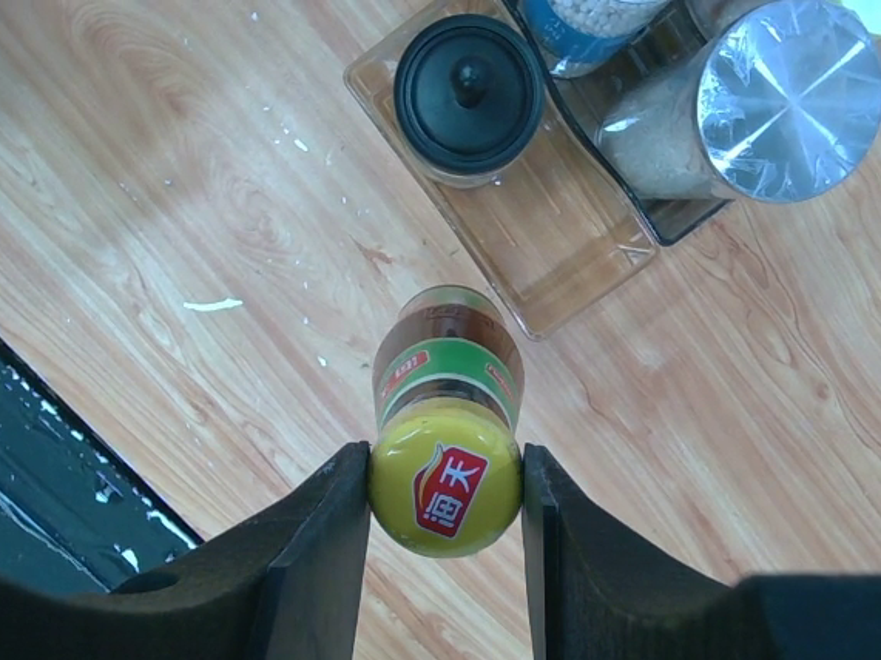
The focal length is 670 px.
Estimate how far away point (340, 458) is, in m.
0.128
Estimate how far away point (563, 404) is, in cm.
41.7
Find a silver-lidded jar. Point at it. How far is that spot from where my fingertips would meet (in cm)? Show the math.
Where the fingertips would meet: pixel (446, 453), depth ≈ 14.9 cm
Silver-lidded jar: pixel (750, 124), depth ≈ 23.2 cm
Ahead = object depth − fingertip depth = 23.2 − 14.9 = 8.3 cm
Right of the fingertips ≈ 10.3 cm
Down from the fingertips ≈ -10.5 cm
Total distance = √(ahead² + right² + down²) = √(8.3² + 10.3² + (-10.5)²) = 16.9 cm
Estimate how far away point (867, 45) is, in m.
0.226
